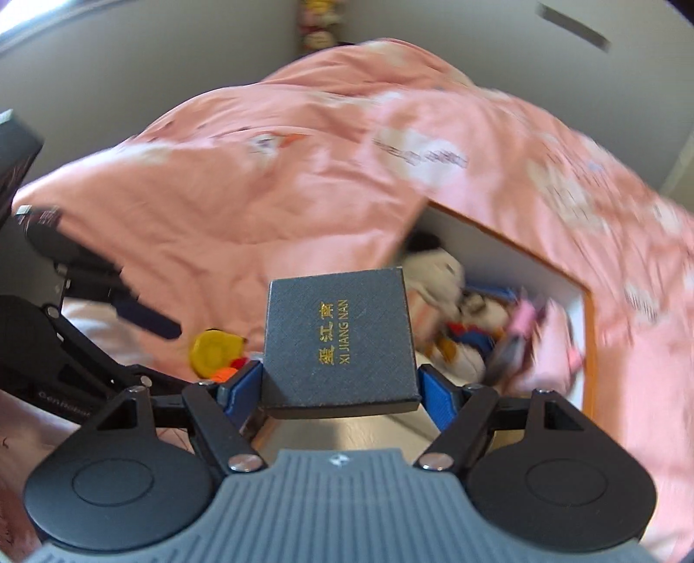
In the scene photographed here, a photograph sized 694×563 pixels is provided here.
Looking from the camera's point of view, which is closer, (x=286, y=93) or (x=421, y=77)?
(x=286, y=93)

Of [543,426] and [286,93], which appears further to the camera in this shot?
[286,93]

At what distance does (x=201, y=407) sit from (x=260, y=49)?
201.0 cm

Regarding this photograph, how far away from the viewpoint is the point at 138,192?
30.0 cm

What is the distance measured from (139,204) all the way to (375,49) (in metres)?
0.787

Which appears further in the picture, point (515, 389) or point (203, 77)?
point (203, 77)

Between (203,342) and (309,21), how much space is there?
207.2cm

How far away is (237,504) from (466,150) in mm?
561

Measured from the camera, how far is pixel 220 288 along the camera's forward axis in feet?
1.096

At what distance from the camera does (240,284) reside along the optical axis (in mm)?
352

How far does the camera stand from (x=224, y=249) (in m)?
0.364

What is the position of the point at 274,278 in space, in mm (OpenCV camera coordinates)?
(-72, -17, 351)

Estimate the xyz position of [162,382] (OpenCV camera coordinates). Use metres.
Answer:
(-0.097, 0.048, 0.154)

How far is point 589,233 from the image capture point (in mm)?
474

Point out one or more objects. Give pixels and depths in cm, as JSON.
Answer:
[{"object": "dark grey square box", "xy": [341, 345], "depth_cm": 13.8}, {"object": "orange box", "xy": [587, 338], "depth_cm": 24.1}]

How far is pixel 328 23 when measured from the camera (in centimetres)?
148.1

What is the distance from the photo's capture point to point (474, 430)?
0.225 feet

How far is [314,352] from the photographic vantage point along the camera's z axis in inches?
5.42
